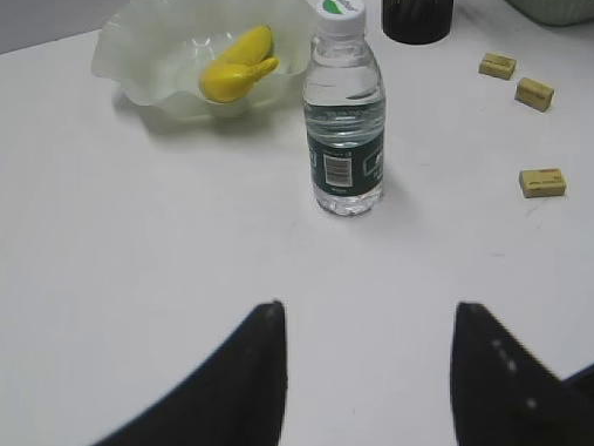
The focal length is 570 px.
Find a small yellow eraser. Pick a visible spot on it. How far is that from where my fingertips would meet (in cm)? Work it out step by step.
Where the fingertips would meet: at (368, 358), depth ≈ 12.0 cm
Small yellow eraser: at (544, 181), depth ≈ 47.1 cm
Ahead = object depth − fingertip depth = 47.1 − 12.0 = 35.1 cm
Right of the fingertips ≈ 15.1 cm
Down from the fingertips ≈ -4.1 cm
Straight-line distance = √(ahead² + right² + down²) = √(35.1² + 15.1² + (-4.1)²) = 38.4 cm
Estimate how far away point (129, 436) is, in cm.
7.2
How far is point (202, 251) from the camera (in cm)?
44.4
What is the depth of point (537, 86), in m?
0.54
